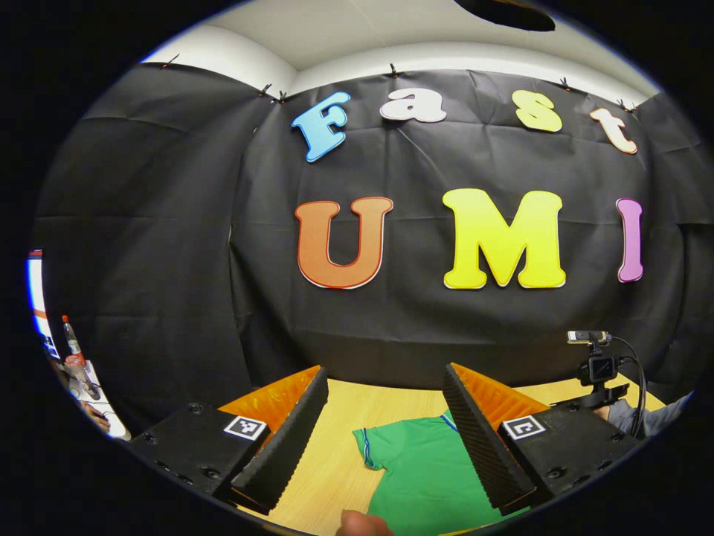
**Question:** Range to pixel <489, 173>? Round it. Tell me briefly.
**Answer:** 22 inches or so.

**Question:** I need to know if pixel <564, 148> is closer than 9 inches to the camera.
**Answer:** nope

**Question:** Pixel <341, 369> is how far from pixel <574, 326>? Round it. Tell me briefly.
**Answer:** About 29 inches, straight-line.

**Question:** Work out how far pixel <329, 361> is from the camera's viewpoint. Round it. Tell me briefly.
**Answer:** Looks like 27 inches.

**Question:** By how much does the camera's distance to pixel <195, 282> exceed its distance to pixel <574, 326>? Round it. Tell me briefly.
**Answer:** Pixel <195, 282> sits 7 inches further back.

